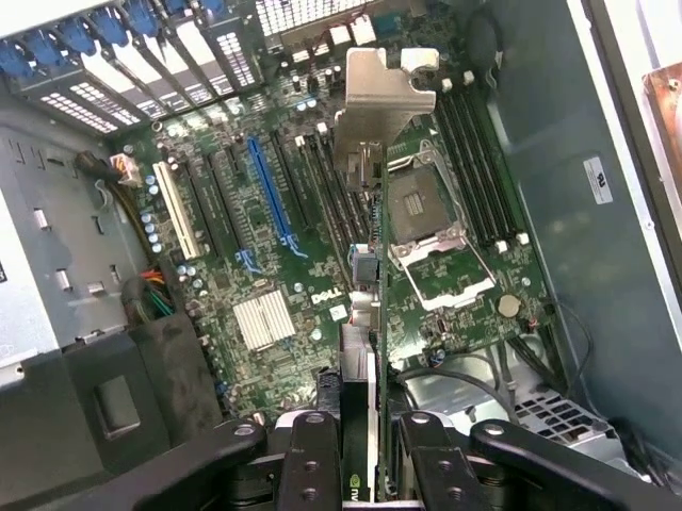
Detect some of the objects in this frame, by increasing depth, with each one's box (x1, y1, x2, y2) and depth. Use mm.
- blue plastic clip: [25, 30, 67, 67], 241 mm
- blue plastic clip: [58, 17, 96, 56], 242 mm
- blue plastic clip: [92, 7, 129, 47], 243 mm
- black RAM slot: [270, 130, 311, 229], 360 mm
- blue PCIe slot: [247, 136, 307, 258], 363 mm
- black RAM slot: [180, 163, 225, 258], 367 mm
- black RAM slot: [204, 153, 245, 250], 368 mm
- black RAM slot: [306, 135, 354, 248], 368 mm
- green motherboard: [115, 13, 549, 418], 369 mm
- black RAM slot: [464, 92, 519, 235], 370 mm
- black RAM slot: [301, 144, 353, 290], 370 mm
- black RAM slot: [322, 139, 369, 243], 370 mm
- black RAM slot: [451, 95, 513, 238], 371 mm
- black RAM slot: [441, 95, 496, 245], 371 mm
- CPU socket: [386, 139, 496, 311], 371 mm
- black RAM slot: [445, 95, 502, 241], 371 mm
- black RAM slot: [435, 96, 487, 244], 372 mm

